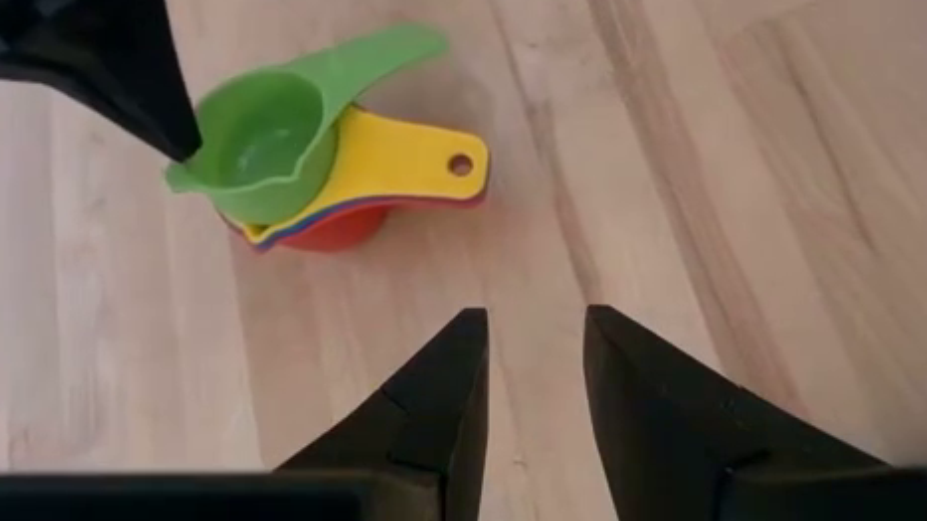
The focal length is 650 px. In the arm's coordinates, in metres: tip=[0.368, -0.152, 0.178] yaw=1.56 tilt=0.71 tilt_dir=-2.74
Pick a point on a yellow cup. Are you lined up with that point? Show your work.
Yellow cup: pixel (398, 164)
Where the gripper would land if lowered vertically: (653, 382)
Error right in the image ≈ -0.094 m
Error up in the image ≈ 0.091 m
Image right, in the arm's axes = (cos(yaw), sin(yaw)) = (cos(1.56), sin(1.56)) = (0.011, 1.000)
Image up, in the arm's axes = (-sin(yaw), cos(yaw)) = (-1.000, 0.011)
Move = error right × image right + error up × image up = -0.094 × (0.011, 1.000) + 0.091 × (-1.000, 0.011) = (-0.092, -0.093) m
New position = tip + move = (0.368, -0.152) + (-0.092, -0.093) = (0.276, -0.245) m
Distance to move = √((-0.092)² + (-0.093)²) = 0.131 m
Lined up (within 0.02 m)? 0.131 ≥ 0.02, so no
